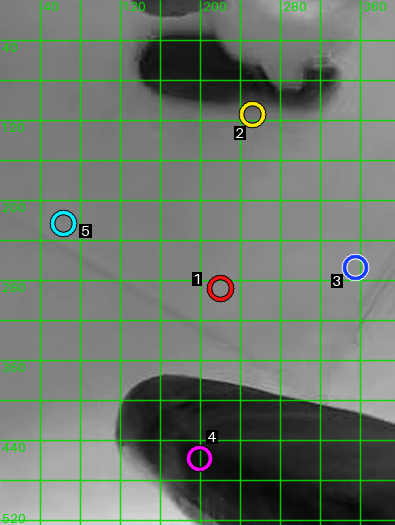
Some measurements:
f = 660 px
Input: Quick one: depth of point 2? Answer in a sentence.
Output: Point 2 sits 65.0 cm from the camera.
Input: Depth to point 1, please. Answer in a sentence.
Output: The picture puts point 1 at a depth of 66.5 cm.
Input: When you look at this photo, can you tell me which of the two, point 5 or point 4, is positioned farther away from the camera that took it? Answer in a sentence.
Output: As for point 5 and point 4, the farther away is point 5.
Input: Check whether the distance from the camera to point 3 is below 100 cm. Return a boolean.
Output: True
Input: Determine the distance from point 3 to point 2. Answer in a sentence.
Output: The segment joining point 3 and point 2 has a length of 18.4 cm.
